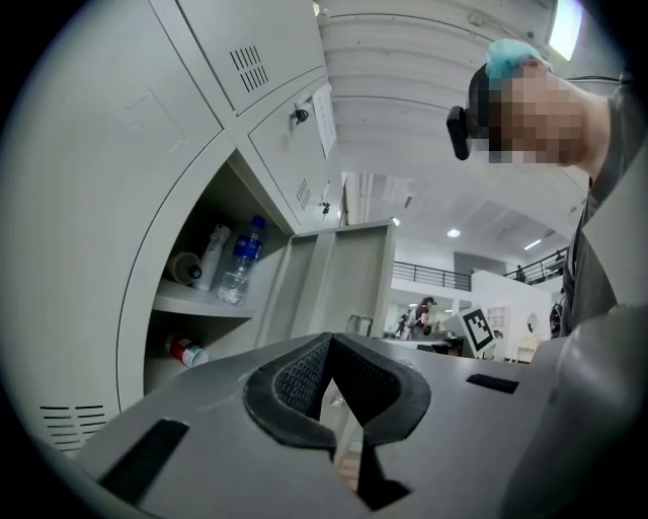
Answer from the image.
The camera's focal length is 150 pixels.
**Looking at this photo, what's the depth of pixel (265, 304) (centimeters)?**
34.3 centimeters

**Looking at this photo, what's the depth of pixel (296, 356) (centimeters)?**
7.0 centimeters

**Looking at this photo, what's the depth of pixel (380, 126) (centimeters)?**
119.1 centimeters

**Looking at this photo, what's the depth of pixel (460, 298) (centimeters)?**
507.0 centimeters

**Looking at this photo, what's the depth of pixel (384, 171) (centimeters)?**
138.9 centimeters

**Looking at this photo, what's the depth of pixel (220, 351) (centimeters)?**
31.5 centimeters

